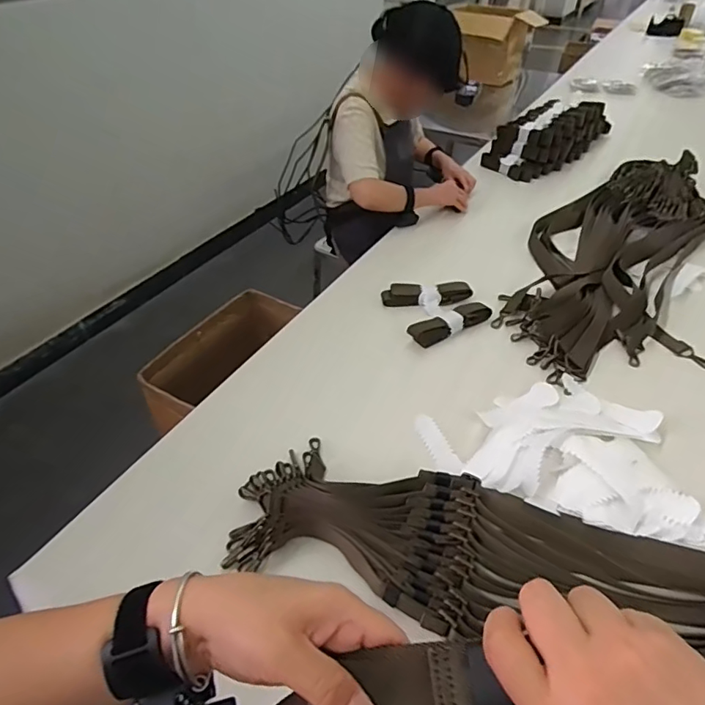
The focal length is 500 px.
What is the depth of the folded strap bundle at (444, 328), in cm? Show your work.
Edge pixels: (413, 340), (488, 306)
Actual size ≈ 17.1 cm
Size in pixels = sqrt((488 - 413)^2 + (340 - 306)^2) = 82 px
Depth = focal length * actual size / size in pixels = 500 * 17.1 / 82 = 104.3 cm
